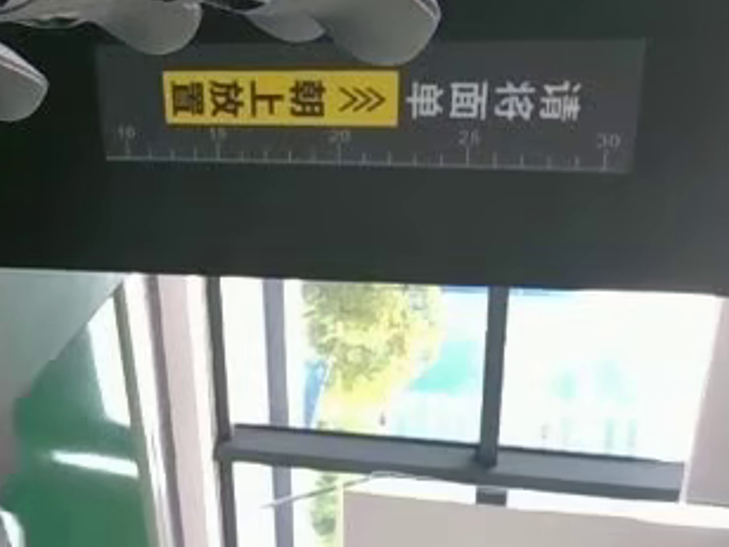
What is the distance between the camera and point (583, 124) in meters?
0.373

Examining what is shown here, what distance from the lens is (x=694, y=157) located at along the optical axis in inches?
14.65

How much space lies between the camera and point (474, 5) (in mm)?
362

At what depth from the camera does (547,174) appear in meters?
0.382

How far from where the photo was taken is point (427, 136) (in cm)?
38.3
